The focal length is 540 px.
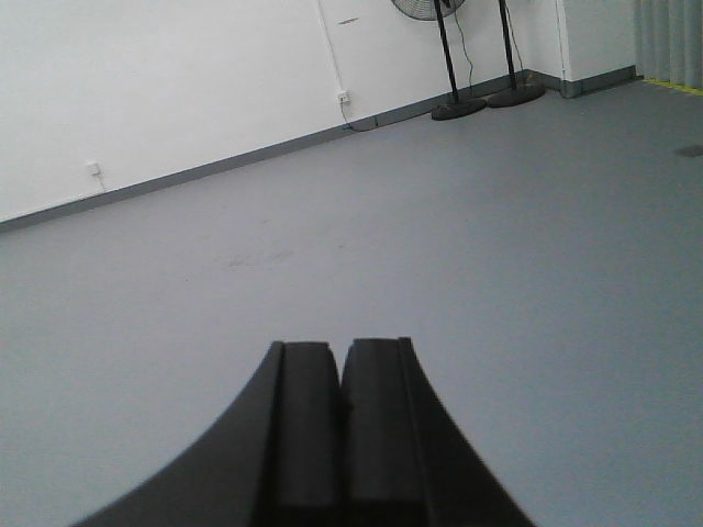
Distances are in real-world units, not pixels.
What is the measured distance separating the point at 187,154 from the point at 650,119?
3.011m

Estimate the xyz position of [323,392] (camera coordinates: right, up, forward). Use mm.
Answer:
(-4, -33, 117)

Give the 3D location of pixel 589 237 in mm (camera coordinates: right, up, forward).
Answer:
(831, 8, 1830)

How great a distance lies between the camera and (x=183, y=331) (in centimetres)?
203.3

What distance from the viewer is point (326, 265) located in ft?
7.229

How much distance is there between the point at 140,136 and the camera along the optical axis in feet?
13.206

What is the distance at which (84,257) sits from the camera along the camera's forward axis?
10.488 ft

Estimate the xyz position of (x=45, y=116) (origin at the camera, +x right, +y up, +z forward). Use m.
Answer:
(-2.122, 0.889, 3.943)

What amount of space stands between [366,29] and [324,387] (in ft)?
13.034

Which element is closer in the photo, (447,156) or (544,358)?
(544,358)

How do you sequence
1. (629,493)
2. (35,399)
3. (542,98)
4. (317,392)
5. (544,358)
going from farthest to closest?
(542,98) > (35,399) > (544,358) > (629,493) > (317,392)

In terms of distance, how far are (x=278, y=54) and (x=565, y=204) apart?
246.6cm

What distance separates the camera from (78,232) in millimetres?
3748

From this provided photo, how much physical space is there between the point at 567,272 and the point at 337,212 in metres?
1.271

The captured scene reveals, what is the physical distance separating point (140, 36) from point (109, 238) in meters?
1.429

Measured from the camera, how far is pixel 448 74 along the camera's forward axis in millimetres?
3754

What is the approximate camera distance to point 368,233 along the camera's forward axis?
93.59 inches

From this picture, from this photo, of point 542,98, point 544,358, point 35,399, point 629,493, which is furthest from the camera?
point 542,98

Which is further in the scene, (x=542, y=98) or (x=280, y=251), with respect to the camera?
(x=542, y=98)

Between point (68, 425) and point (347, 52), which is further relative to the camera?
point (347, 52)

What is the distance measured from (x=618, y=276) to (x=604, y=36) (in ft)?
7.093

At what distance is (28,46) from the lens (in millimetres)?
3736

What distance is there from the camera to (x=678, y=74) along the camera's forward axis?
2861 mm
